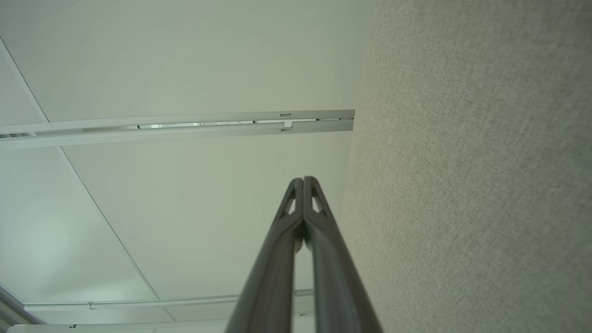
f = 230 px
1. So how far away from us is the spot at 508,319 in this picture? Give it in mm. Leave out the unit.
127
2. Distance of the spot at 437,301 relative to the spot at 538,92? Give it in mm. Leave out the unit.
169
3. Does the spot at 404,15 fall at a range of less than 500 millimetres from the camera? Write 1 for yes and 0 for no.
1
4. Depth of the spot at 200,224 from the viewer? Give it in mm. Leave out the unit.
935
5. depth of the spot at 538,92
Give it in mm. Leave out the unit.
107
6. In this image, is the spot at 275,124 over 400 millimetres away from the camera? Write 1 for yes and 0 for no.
1
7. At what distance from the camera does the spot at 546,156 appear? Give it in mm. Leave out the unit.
105
